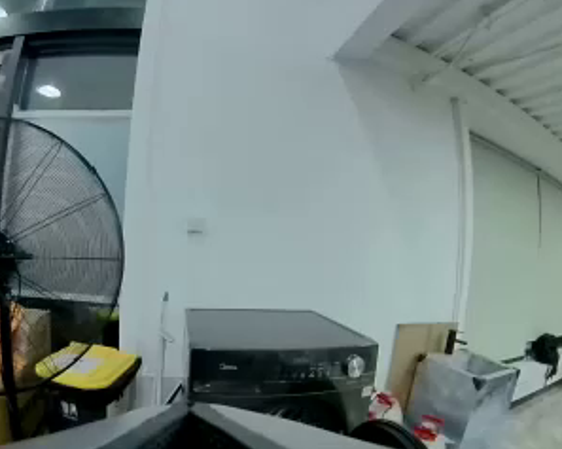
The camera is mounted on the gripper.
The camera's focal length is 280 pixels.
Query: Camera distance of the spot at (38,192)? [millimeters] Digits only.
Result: 604
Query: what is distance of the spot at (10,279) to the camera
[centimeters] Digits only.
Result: 53.4
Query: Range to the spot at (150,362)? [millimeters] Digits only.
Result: 1255
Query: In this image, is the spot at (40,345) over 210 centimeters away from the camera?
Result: No
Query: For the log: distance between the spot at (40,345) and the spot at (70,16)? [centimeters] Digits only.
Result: 215.4
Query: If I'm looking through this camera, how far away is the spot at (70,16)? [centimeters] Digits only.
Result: 142.6
